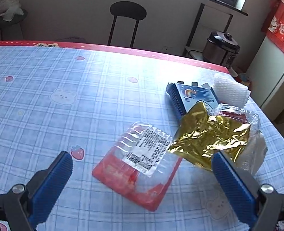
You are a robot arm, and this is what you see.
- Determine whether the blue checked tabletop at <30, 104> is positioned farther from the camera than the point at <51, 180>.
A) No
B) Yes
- B
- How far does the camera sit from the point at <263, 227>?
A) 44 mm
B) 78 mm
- A
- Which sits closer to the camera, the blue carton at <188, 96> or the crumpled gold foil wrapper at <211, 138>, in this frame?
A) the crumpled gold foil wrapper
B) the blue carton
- A
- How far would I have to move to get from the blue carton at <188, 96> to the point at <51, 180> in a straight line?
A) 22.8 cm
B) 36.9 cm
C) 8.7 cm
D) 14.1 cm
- B
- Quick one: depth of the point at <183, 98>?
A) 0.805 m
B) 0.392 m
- B
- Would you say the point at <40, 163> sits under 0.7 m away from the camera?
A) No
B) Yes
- B
